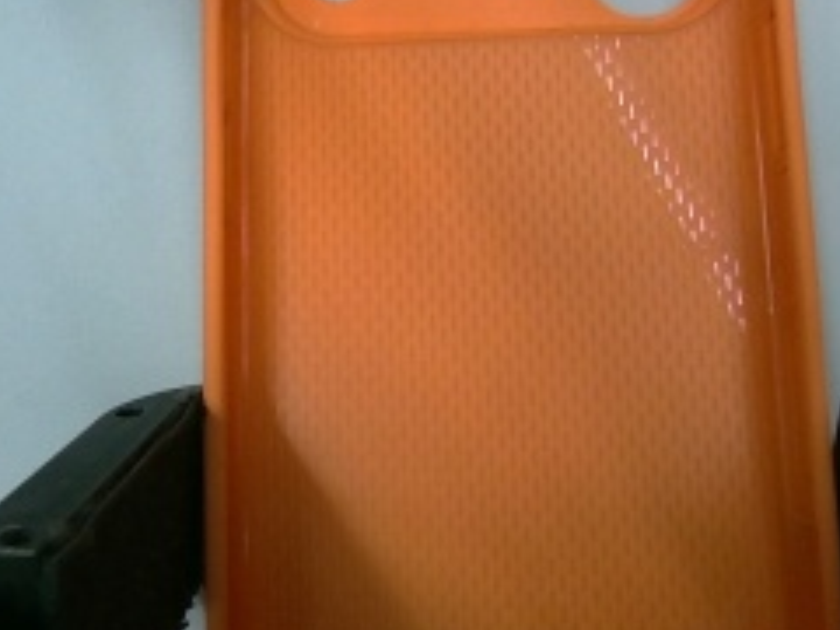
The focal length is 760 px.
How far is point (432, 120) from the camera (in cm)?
9.4
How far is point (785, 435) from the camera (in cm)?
8.7
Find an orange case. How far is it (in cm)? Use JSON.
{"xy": [523, 572], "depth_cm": 8.6}
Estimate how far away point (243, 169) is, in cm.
9.3
